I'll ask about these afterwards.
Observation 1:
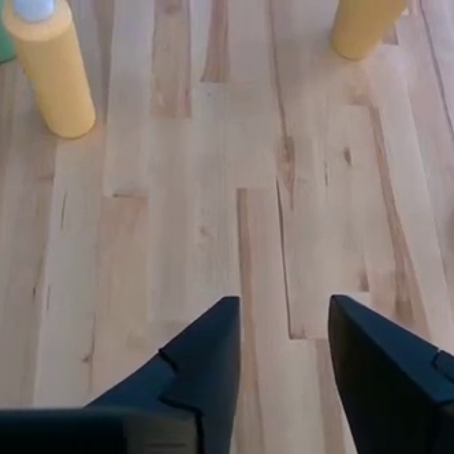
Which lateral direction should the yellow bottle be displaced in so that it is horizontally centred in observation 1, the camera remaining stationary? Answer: right
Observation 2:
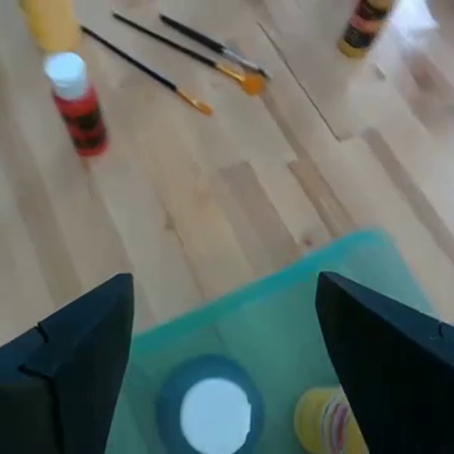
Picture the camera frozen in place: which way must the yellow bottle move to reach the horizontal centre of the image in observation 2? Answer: right
